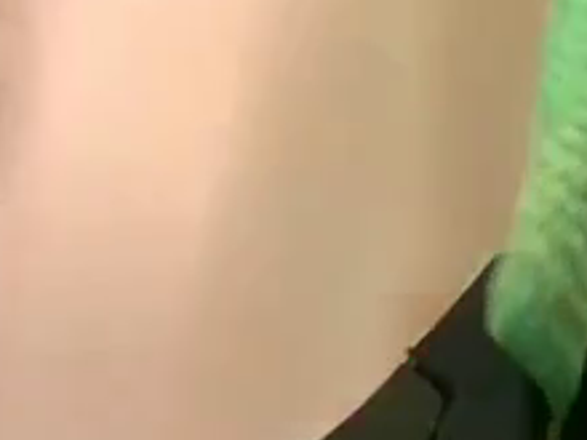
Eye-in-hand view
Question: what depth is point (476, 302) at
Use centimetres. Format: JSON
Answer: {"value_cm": 9.0}

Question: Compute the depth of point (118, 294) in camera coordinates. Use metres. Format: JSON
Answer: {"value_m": 0.209}

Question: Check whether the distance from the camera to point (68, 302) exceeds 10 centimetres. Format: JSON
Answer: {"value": true}

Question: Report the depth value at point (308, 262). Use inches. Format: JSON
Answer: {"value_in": 8.4}

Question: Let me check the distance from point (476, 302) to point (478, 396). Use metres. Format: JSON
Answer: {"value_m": 0.022}

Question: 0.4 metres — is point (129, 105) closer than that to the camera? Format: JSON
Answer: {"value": true}

